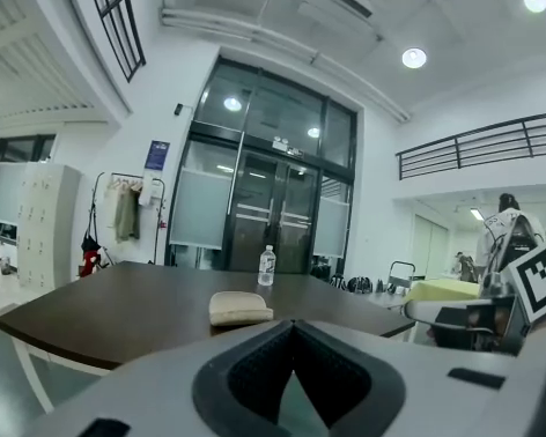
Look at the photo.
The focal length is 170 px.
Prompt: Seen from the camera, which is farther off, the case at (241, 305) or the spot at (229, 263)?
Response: the spot at (229, 263)

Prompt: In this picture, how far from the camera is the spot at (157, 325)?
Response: 0.35 m

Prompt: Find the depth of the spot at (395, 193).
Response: 3.64 m

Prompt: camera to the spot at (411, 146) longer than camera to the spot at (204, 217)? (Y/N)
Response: Y

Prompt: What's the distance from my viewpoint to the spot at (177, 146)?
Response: 2.51 m

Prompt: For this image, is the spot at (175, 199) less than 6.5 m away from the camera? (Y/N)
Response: Y

